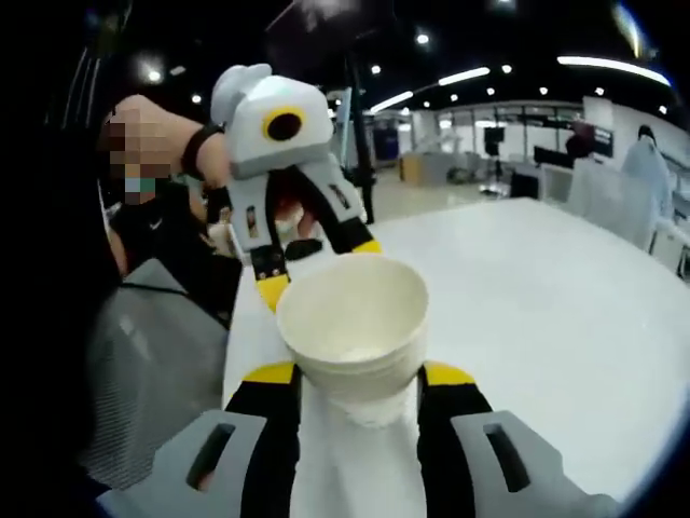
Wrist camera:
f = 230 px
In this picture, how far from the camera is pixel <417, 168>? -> 183.9in
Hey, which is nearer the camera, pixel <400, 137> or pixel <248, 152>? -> pixel <248, 152>
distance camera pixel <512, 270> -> 14.4in
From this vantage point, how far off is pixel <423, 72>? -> 129.8in
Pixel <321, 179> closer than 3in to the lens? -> no
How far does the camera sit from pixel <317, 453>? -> 5.9in
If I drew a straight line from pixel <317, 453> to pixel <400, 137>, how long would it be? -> 237.2in
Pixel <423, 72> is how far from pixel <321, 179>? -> 200.3in
